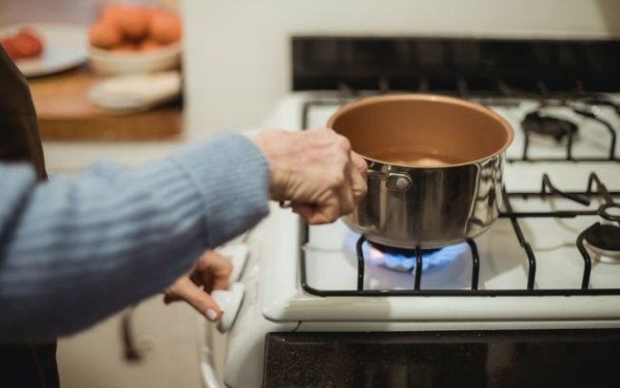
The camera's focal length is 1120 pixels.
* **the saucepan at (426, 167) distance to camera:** 101.7 centimeters
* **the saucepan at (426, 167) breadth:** 15.8 centimeters
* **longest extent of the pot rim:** 18.2 centimeters
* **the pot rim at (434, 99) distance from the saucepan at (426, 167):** 20.2 centimeters
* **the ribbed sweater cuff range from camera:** 87.5 centimeters
